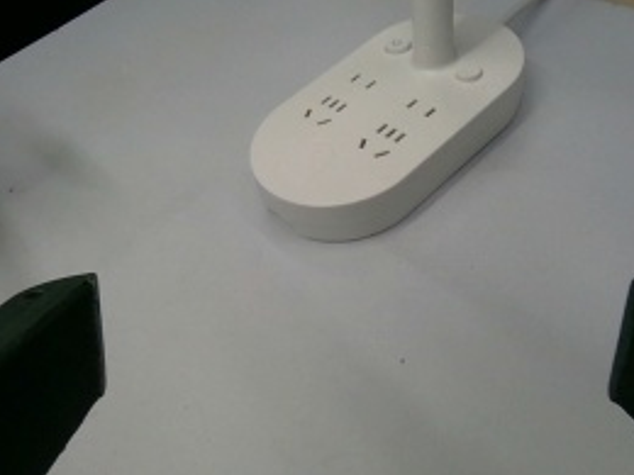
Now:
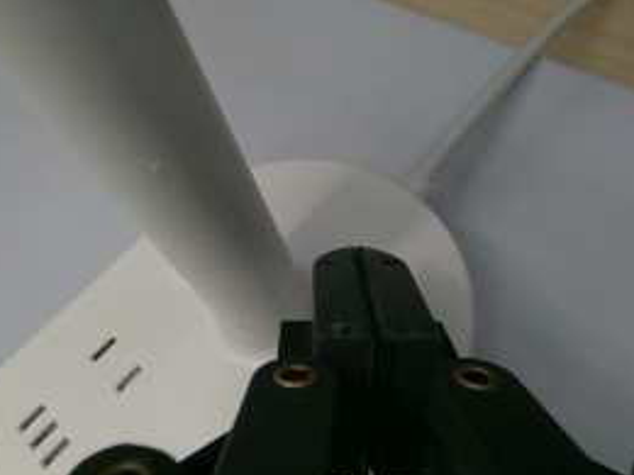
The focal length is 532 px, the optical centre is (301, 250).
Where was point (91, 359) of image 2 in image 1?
[351, 80]
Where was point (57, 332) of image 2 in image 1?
[330, 75]
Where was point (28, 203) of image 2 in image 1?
[270, 57]
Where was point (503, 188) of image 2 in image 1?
[537, 40]
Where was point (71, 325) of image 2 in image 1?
[337, 72]
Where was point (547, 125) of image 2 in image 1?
[560, 16]
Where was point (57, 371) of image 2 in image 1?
[334, 86]
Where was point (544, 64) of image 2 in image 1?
out of view
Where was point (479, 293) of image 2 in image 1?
[524, 77]
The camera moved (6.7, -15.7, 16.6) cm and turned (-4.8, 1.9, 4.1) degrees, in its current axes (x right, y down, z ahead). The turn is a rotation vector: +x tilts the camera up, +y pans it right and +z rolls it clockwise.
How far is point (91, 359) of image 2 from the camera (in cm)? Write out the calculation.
In image 1: (351, 80)
Lens distortion: small
With the camera's turn undone = (351, 80) rotated by (4.8, -1.9, -4.1) degrees = (320, 27)
Shift in y = 27 - 359 = -332 px
Pixels from centre = 27 - 250 = -223 px
Depth = (focal length × move down - pixels from centre × move ahead) / shift = (532 × (-15.7) - (-223) × 16.6) / (-332) = (-8352.4 - (-3701.8)) / (-332) = -4650.6 / (-332) = 14.0 cm
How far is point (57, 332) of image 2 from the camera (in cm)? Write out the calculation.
In image 1: (330, 75)
Lens distortion: small
With the camera's turn undone = (330, 75) rotated by (4.8, -1.9, -4.1) degrees = (298, 23)
Shift in y = 23 - 332 = -309 px
Pixels from centre = 23 - 250 = -227 px
Depth = (focal length × move down - pixels from centre × move ahead) / shift = (532 × (-15.7) - (-227) × 16.6) / (-309) = (-8352.4 - (-3768.2)) / (-309) = -4584.2 / (-309) = 14.8 cm
